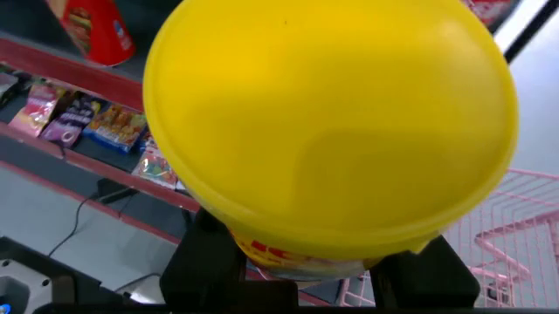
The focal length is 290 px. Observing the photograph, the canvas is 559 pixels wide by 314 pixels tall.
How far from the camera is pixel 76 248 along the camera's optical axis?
116.8 centimetres

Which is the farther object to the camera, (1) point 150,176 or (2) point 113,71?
(1) point 150,176

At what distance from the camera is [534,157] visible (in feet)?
4.89

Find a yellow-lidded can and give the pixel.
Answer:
[327,130]

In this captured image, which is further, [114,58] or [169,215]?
[169,215]

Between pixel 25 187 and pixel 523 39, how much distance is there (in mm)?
1768

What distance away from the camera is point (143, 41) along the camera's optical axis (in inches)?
16.08

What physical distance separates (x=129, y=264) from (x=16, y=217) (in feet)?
1.77

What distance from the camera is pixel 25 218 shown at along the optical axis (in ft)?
3.95

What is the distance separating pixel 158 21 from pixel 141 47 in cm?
6.2

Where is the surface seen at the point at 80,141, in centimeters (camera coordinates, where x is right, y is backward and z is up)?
(-56.4, -82.4, 4.8)

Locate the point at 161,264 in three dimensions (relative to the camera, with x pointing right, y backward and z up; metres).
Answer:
(-0.459, -1.134, -0.419)

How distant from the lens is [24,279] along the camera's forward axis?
0.35 meters

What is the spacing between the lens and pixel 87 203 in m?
1.19

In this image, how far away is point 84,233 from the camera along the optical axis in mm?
1193

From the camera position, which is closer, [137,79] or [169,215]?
[137,79]

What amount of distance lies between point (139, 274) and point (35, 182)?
0.63m

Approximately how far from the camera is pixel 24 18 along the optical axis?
43.7 centimetres
